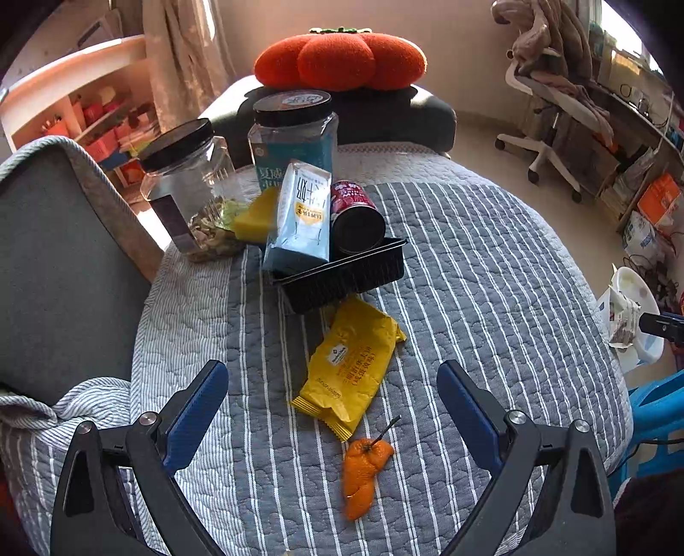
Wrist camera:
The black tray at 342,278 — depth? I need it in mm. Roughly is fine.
190 millimeters
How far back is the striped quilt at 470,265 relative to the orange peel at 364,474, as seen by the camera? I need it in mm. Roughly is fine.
132 millimeters
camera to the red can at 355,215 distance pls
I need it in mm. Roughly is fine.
214 millimeters
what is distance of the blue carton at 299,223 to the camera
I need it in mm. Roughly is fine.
203 millimeters
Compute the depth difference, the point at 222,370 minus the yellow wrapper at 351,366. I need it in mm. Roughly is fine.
-111 millimeters
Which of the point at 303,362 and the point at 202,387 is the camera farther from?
the point at 303,362
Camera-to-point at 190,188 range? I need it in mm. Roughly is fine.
220 millimeters
